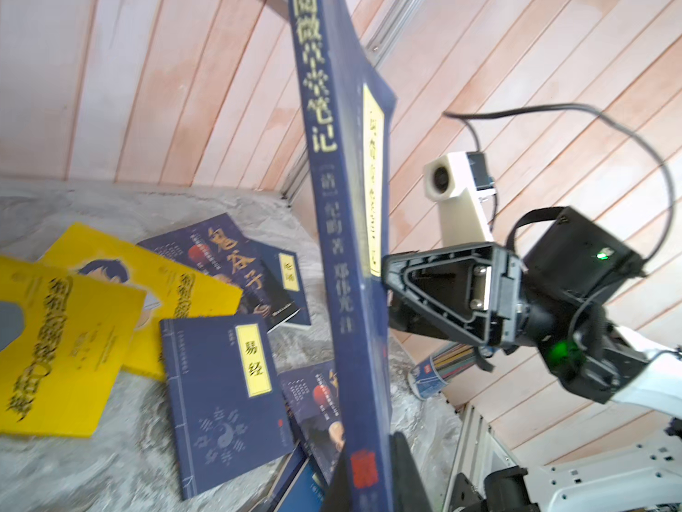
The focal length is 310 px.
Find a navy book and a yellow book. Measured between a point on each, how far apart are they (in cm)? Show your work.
Navy book: at (225, 392), depth ≈ 37.5 cm
Yellow book: at (39, 327), depth ≈ 28.7 cm
Gap across the image ≈ 15.9 cm
Depth gap = 37.5 − 28.7 = 8.8 cm
Total distance = √(gap across the image² + depth gap²) = √(15.9² + 8.8²) = 18.2 cm
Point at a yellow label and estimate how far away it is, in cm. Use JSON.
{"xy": [259, 384], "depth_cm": 40.8}
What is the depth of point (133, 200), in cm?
48.1
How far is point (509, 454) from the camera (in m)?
0.721
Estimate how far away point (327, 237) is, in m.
0.064
